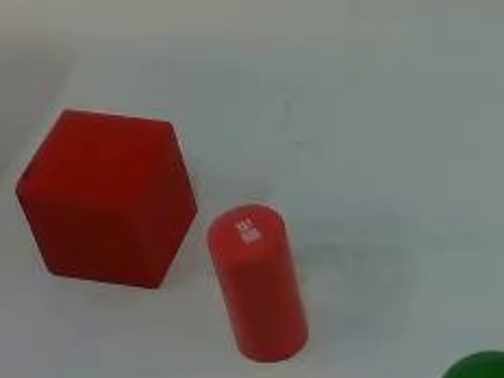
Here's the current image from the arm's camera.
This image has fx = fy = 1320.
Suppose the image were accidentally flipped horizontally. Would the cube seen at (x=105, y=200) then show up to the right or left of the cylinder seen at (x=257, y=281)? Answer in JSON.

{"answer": "right"}

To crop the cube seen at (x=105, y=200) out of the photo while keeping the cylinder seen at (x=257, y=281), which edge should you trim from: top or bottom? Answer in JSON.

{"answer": "top"}

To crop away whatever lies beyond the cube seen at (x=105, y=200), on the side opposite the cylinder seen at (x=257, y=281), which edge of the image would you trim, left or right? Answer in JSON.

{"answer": "left"}

